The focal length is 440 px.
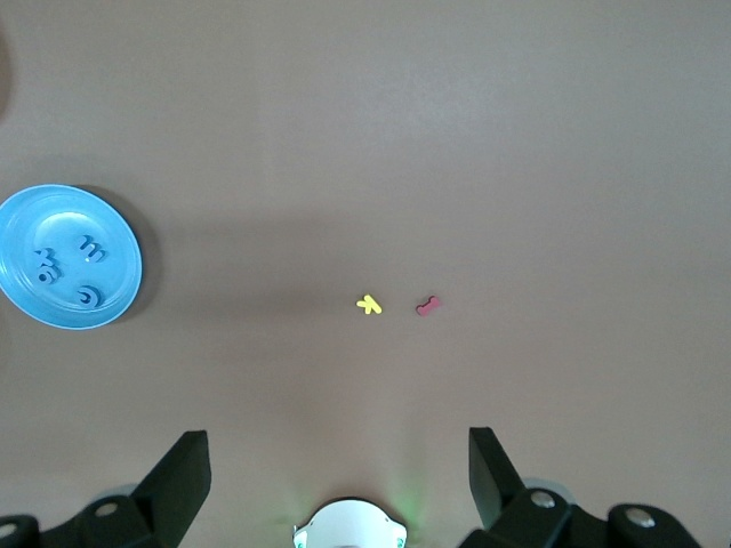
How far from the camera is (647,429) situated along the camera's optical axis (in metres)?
0.709

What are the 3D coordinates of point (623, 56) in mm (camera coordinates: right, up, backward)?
(323, 278, -555)

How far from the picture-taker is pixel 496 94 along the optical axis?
56.3cm

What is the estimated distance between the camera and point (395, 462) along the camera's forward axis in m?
0.714

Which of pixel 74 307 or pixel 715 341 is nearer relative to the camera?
pixel 74 307

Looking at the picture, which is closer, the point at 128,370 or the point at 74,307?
the point at 74,307

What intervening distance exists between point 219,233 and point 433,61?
358 mm

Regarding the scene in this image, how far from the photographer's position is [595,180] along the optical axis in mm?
596

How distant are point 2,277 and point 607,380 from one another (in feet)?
2.879

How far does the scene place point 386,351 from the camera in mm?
657

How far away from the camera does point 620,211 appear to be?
0.609 metres

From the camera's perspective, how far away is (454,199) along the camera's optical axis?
599 mm

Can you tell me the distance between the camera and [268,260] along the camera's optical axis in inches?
24.21

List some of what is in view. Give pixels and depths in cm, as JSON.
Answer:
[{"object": "blue plate", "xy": [69, 257], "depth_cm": 59.7}]

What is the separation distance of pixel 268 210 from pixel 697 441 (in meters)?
0.772

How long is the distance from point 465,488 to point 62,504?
0.662m

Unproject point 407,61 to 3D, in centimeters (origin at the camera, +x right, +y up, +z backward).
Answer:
(4.9, 26.9, -55.0)

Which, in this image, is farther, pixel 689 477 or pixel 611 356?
pixel 689 477
